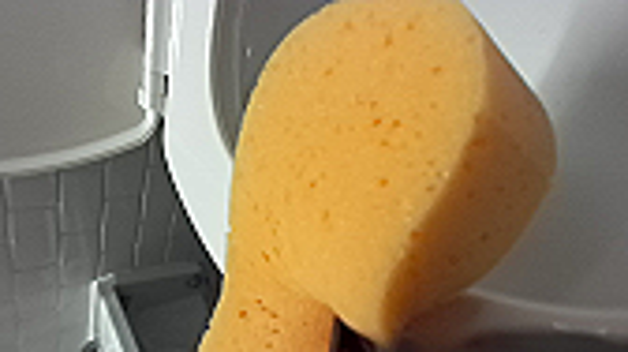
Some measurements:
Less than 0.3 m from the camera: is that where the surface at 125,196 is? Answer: No.
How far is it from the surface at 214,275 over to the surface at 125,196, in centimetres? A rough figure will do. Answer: 44
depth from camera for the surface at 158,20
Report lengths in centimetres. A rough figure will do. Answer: 30
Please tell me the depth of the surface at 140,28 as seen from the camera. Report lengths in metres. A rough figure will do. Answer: 0.31
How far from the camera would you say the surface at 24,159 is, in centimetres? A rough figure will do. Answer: 31
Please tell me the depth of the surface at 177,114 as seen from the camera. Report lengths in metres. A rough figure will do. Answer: 0.33
